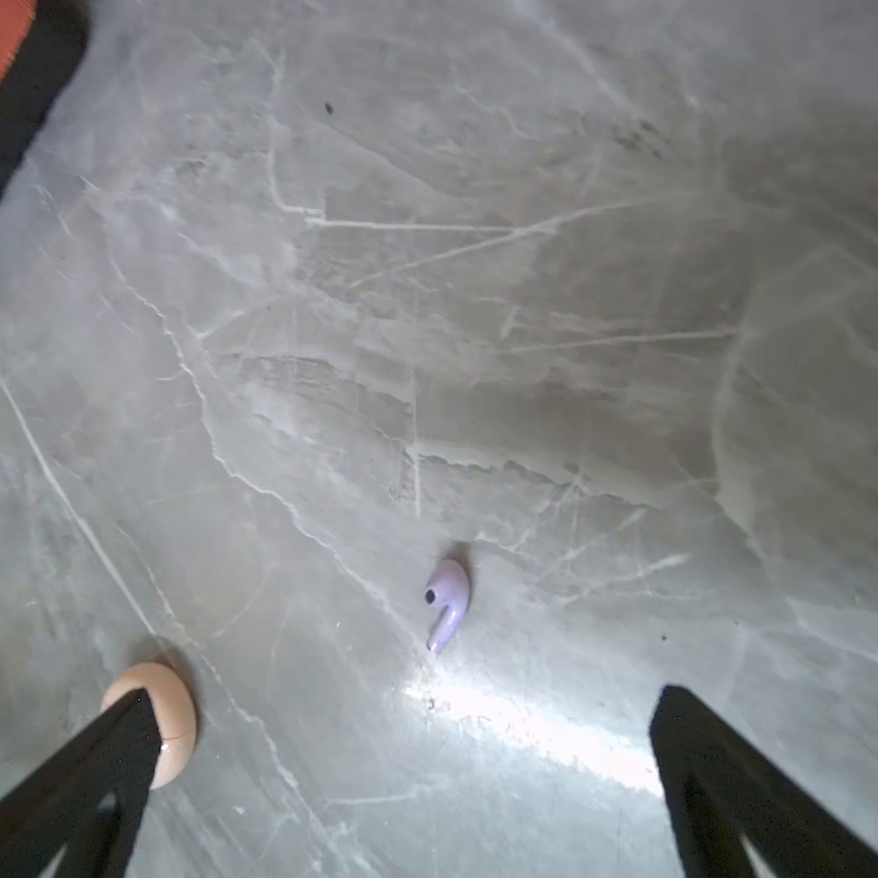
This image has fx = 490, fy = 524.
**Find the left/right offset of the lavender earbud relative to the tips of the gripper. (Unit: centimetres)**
1.7 centimeters to the right, approximately.

